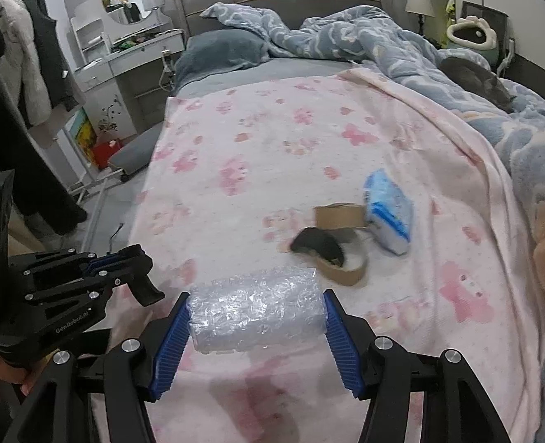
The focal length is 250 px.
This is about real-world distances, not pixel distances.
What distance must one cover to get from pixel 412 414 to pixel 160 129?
5.365 feet

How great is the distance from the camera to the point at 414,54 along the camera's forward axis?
45.9 centimetres

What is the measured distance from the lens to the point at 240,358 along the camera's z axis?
0.163 meters

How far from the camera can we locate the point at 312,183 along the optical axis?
0.293 metres

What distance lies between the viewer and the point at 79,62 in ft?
3.590

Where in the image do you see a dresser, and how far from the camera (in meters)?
(126,62), 1.120 meters

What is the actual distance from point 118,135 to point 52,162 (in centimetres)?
54.2

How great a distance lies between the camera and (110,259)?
17.3 centimetres

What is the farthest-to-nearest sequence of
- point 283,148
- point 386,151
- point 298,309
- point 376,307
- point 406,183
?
1. point 283,148
2. point 386,151
3. point 406,183
4. point 376,307
5. point 298,309

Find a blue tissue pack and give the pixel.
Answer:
[387,215]

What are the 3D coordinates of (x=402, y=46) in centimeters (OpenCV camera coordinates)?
(37.4, -49.0, 51.4)

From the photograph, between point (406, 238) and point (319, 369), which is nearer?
point (319, 369)

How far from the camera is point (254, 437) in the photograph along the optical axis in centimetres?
11.9

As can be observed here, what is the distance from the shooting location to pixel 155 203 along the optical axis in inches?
12.54

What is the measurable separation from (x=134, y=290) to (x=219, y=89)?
63.7 cm

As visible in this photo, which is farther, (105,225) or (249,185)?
(105,225)

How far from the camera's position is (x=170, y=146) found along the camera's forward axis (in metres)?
0.437

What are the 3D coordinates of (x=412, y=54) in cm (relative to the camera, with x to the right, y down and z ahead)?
(35.4, -41.4, 45.5)

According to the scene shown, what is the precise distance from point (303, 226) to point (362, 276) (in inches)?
3.07
